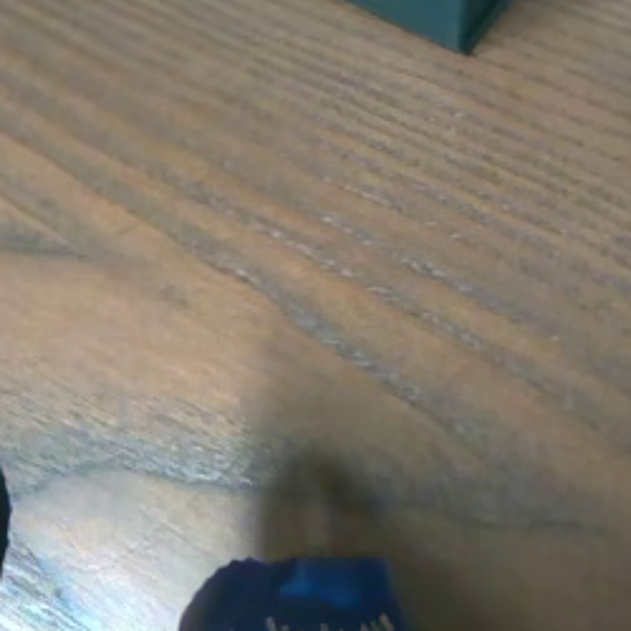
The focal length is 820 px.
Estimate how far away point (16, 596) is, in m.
0.140
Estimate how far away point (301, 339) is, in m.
0.159
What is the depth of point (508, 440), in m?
0.147
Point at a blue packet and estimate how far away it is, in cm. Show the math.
Position in the image: (309, 607)
Edge pixels: (188, 608), (397, 608)
Apparent size = 397 - 188 = 209 px
Physical size ≈ 3.1 cm
Distance from the camera = focal length · physical size / apparent size = 820 · 3.1 / 209 = 12.2 cm
